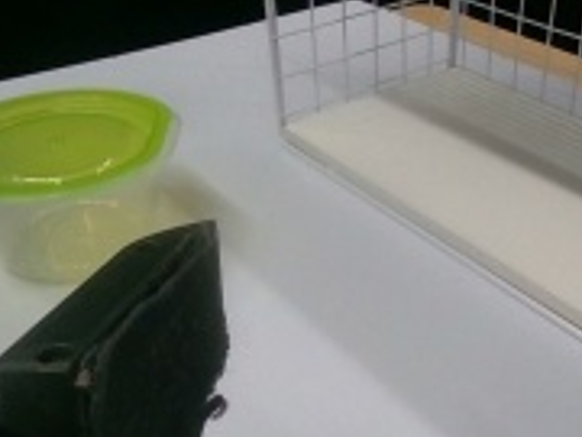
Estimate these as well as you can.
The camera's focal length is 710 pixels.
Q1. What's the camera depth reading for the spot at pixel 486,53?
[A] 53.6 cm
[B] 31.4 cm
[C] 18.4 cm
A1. A

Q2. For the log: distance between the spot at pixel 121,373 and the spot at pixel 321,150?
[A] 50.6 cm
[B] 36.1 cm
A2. B

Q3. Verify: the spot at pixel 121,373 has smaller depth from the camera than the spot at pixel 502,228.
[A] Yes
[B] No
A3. A

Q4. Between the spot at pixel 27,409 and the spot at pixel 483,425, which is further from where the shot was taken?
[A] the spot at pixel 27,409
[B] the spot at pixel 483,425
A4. B

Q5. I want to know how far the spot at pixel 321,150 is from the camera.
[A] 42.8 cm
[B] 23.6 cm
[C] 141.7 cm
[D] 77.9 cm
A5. A

